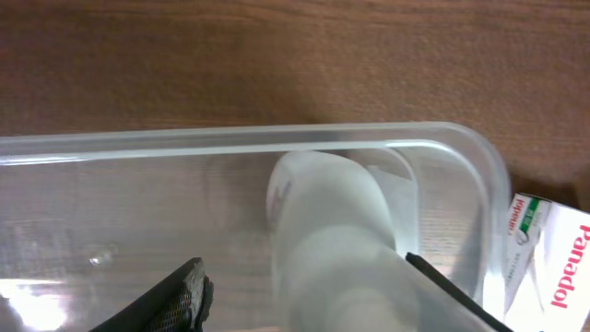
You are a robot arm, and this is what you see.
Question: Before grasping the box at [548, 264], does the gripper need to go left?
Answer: No.

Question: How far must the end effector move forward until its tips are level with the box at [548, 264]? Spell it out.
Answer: Fifty-three millimetres.

